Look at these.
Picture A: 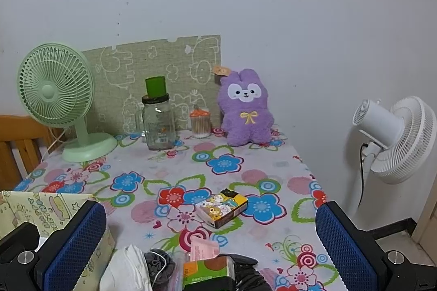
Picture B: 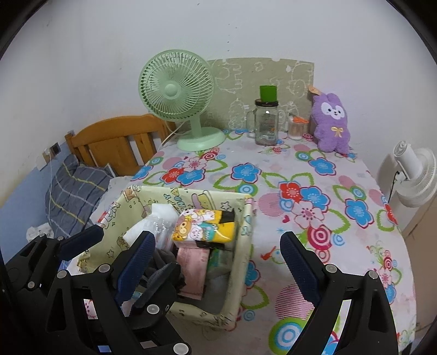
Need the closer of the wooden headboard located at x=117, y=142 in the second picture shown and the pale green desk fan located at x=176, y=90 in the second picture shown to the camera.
I'd say the pale green desk fan.
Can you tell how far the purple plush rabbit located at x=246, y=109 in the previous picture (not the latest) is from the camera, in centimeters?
Depth: 64.2 centimetres.
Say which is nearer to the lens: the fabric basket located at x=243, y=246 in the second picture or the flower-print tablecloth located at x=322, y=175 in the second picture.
The fabric basket is in front.
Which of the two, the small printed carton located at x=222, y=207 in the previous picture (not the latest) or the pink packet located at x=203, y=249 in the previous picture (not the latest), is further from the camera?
The small printed carton is the more distant one.
